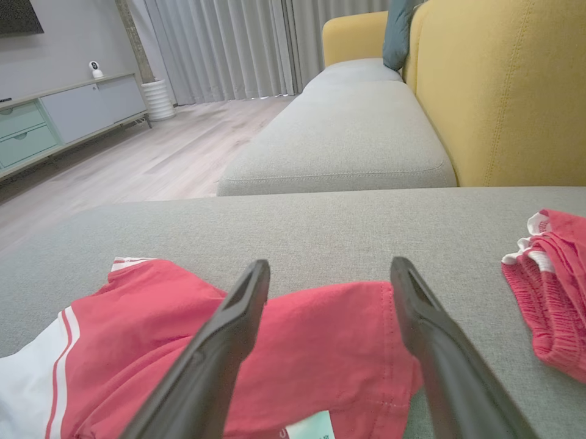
Question: So how far is the surface at (0, 272) from the garment near (313, 347)? Tell me briefly.
Answer: They're about 534 millimetres apart.

Question: Which is farther out, the surface at (247, 23) or the garment near (313, 347)? Tell me briefly.
Answer: The surface at (247, 23) is the farther one.

Question: So how far away from us is the surface at (171, 258) in this picture? Tell me briefly.
Answer: Roughly 391 millimetres from the viewpoint.

Question: Between the surface at (150, 30) and the surface at (247, 23), what's the distance? Tell me briefly.
Answer: Estimated: 1130 millimetres.

Question: Report the depth value at the surface at (448, 127). Tell me briefly.
Answer: The depth is 719 millimetres.

Question: How much distance lies between the surface at (74, 59) and the surface at (448, 127), point to point? Tell me briefly.
Answer: That's roughly 3282 millimetres.

Question: Distance of the surface at (0, 272) from the lens? Tell me briefly.
Answer: Its depth is about 464 millimetres.

Question: Okay, the surface at (334, 372) versus the surface at (150, 30): which one's closer to the camera? Tell me briefly.
Answer: The surface at (334, 372) is nearer the lens.

